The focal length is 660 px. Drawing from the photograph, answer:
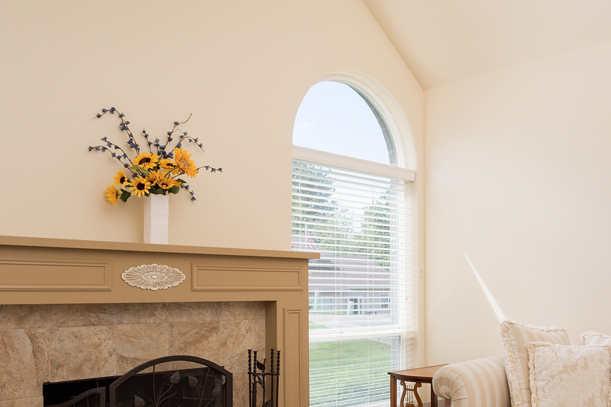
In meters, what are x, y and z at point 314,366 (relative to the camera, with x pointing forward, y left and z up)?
(4.23, -0.06, -1.05)

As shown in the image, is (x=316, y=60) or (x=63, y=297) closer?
(x=63, y=297)

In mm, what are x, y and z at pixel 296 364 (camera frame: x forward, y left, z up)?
(3704, 45, -903)

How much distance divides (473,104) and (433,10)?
68 cm

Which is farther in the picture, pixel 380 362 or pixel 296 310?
pixel 380 362

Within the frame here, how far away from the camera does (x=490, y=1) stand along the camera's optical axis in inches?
165

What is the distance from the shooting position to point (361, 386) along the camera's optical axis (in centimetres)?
447

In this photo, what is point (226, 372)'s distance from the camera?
10.9 feet

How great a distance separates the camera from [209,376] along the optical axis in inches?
133

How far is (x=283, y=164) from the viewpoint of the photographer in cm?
413

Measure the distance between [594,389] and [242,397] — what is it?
187cm

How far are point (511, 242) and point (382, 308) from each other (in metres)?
1.04

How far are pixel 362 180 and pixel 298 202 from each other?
0.62 m

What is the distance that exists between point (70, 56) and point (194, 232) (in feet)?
3.20

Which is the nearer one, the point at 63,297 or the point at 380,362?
the point at 63,297

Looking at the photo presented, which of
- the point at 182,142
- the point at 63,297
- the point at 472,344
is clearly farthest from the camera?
the point at 472,344

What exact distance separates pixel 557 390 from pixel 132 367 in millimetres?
2104

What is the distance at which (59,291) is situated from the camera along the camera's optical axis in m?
3.00

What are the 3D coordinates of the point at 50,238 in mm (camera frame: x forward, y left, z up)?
(3052, 1037, -168)

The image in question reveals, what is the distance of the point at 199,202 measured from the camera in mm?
3736

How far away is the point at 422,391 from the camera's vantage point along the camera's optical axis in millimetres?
4187

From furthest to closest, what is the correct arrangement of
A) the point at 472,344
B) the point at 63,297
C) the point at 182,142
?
the point at 472,344
the point at 182,142
the point at 63,297

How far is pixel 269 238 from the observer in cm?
400
